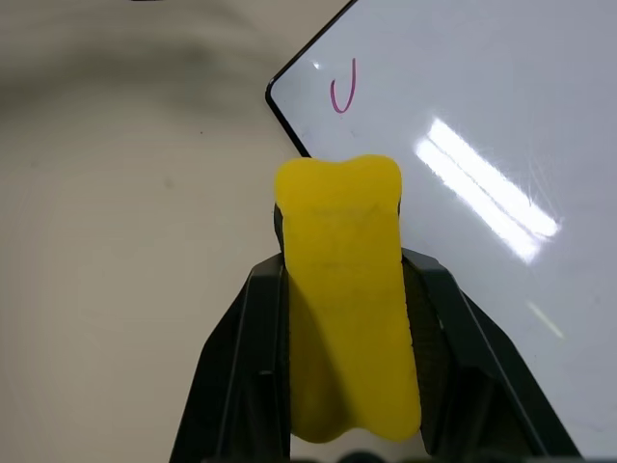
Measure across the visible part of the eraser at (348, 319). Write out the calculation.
Actual size ≈ 5.9 cm
Edges: (337, 162), (357, 428)
Size in the image = sqrt((357 - 337)^2 + (428 - 162)^2) = 267 px
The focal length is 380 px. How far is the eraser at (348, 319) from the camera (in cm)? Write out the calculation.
Distance = focal length * actual size / size in the image = 380 * 5.9 / 267 = 8.4 cm
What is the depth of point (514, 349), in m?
0.065
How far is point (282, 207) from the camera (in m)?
0.089
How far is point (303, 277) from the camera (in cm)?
8.2
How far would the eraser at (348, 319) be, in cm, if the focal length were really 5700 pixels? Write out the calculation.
Distance = focal length * actual size / size in the image = 5700 * 5.9 / 267 = 126.0 cm
